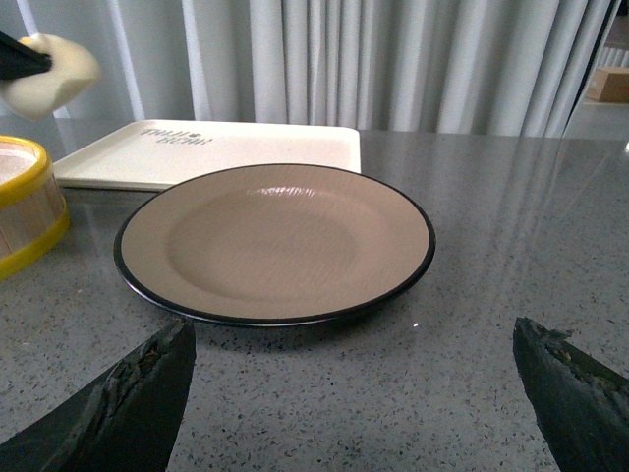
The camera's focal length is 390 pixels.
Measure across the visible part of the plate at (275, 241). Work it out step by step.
Real size ≈ 21.3 cm
Edges: (114, 245), (435, 245)
Size in the image = 435 - 114 = 321 px
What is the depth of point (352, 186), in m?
0.359
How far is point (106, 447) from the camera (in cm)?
6.6
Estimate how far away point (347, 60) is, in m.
0.646
